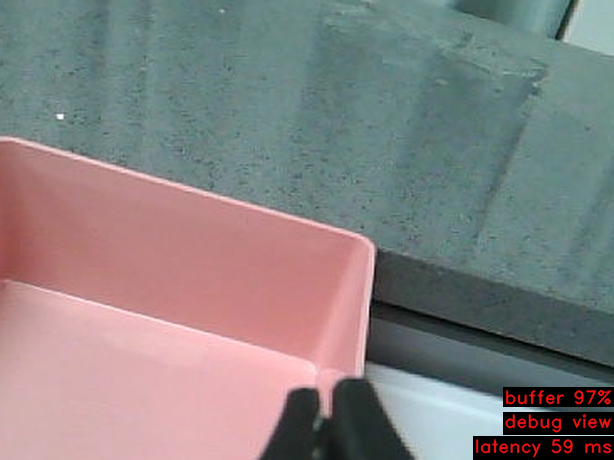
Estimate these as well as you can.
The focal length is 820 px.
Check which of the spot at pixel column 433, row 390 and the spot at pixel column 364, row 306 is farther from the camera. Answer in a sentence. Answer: Of the spot at pixel column 433, row 390 and the spot at pixel column 364, row 306, the camera is farther from the spot at pixel column 433, row 390.
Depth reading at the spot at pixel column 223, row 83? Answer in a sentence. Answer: Judging by eye, the spot at pixel column 223, row 83 is 26.8 inches from the camera.
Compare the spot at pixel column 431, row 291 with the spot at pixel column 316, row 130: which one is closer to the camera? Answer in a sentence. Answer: Between the spot at pixel column 431, row 291 and the spot at pixel column 316, row 130, the lens is nearest to the spot at pixel column 431, row 291.
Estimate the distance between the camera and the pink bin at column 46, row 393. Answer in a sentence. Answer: The pink bin at column 46, row 393 lies at roughly 18.5 inches from the camera.
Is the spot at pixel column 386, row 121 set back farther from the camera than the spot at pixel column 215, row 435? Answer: yes
